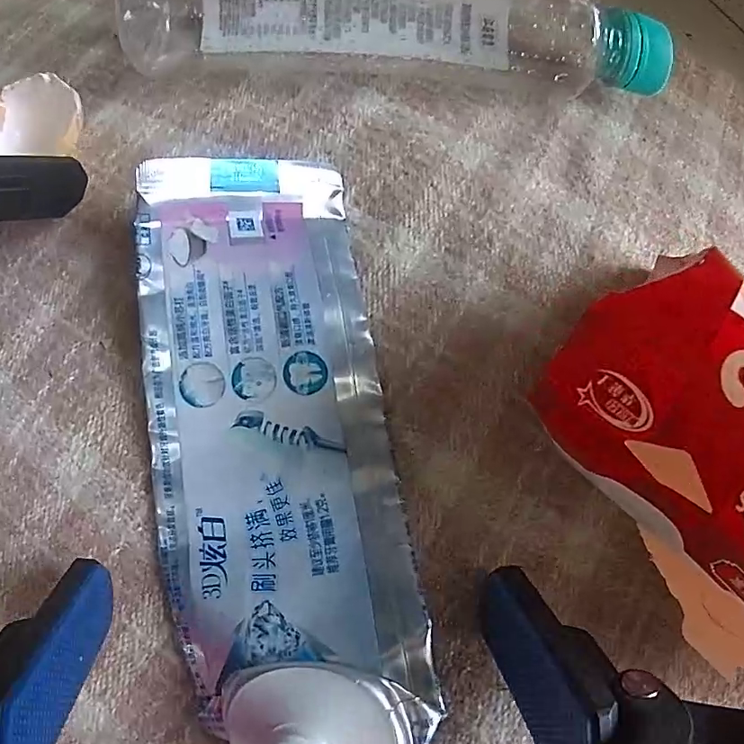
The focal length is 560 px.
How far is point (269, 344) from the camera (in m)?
0.14
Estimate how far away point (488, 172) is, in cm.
15.5
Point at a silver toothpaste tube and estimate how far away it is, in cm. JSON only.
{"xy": [303, 629], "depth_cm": 11.1}
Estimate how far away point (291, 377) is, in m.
0.14
